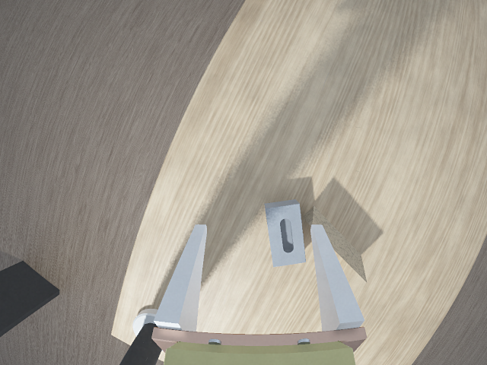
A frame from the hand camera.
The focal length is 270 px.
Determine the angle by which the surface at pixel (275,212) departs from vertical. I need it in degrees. 90
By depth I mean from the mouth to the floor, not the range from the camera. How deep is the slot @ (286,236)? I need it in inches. 0.5
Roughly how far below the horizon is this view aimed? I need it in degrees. 84
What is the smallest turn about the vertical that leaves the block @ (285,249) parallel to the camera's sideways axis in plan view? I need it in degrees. 82
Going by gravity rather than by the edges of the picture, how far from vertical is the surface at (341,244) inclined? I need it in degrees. 18
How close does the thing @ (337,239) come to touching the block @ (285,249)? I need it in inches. 0.3
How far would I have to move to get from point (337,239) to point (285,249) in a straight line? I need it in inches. 3.1
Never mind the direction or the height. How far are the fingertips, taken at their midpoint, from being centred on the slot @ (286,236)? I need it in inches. 3.0
